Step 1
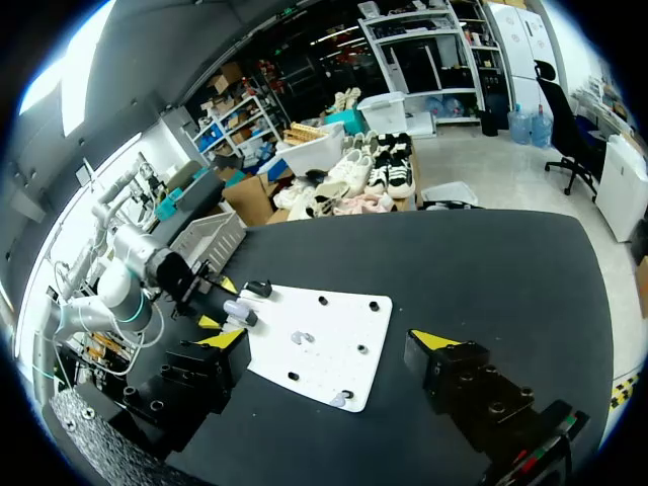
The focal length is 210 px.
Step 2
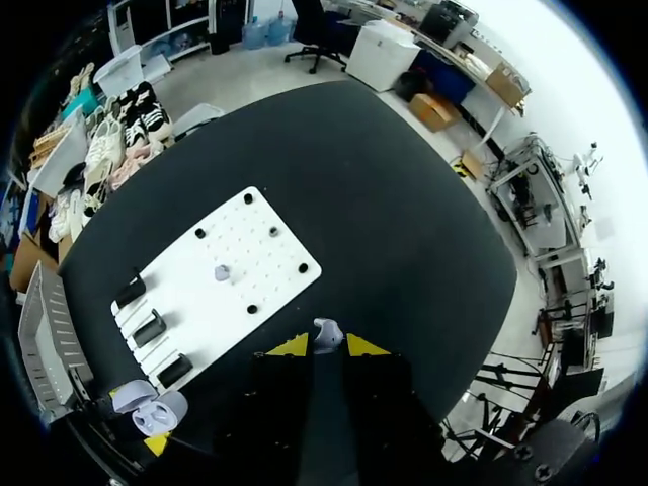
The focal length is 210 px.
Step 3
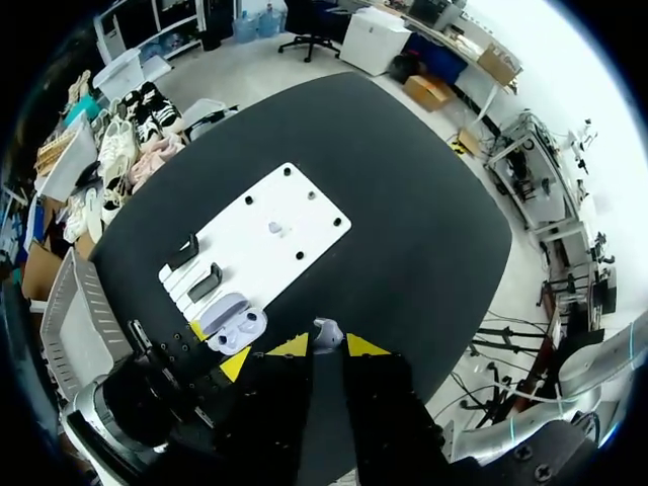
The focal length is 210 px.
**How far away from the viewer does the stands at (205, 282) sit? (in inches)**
10.3 in

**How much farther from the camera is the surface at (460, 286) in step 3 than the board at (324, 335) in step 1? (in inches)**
3.7 in

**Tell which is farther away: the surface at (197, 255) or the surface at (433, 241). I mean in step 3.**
the surface at (433, 241)

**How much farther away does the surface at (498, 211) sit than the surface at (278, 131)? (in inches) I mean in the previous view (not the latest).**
47.7 in

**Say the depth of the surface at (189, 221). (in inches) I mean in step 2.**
10.1 in

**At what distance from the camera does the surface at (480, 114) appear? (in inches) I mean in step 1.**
68.3 in

